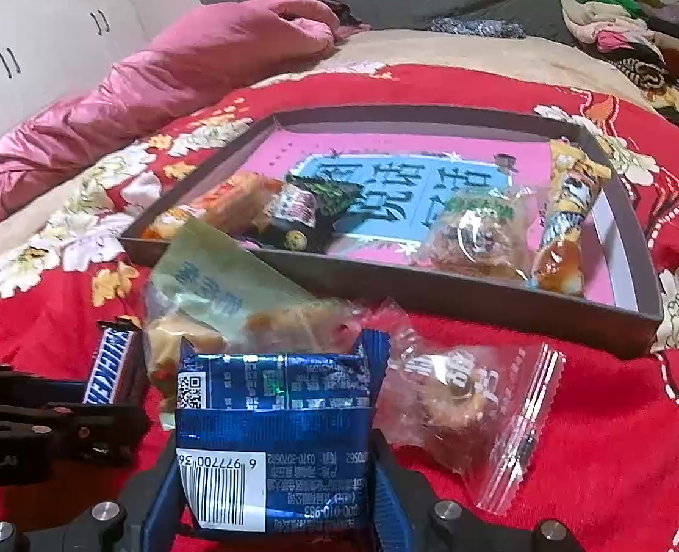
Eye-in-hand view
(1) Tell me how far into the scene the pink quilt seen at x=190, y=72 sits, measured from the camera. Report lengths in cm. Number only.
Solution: 67.7
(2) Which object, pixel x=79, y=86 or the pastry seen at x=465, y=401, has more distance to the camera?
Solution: pixel x=79, y=86
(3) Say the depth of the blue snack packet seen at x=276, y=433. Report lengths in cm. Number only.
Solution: 8.7
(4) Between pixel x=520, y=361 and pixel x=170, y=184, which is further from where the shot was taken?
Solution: pixel x=170, y=184
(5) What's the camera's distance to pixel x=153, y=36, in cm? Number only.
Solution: 220.0
